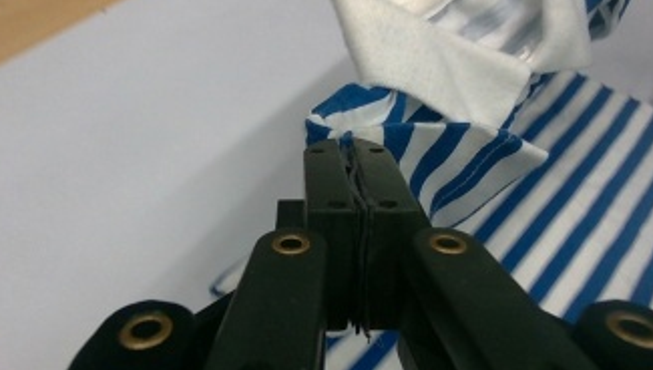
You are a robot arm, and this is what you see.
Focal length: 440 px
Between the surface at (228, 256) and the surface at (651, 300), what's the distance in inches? Roughly 8.4 in in a straight line.
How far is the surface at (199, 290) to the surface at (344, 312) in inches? Looks like 5.4 in.
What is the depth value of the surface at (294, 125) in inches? Looks like 10.4 in.
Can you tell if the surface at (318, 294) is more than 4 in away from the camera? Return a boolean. false
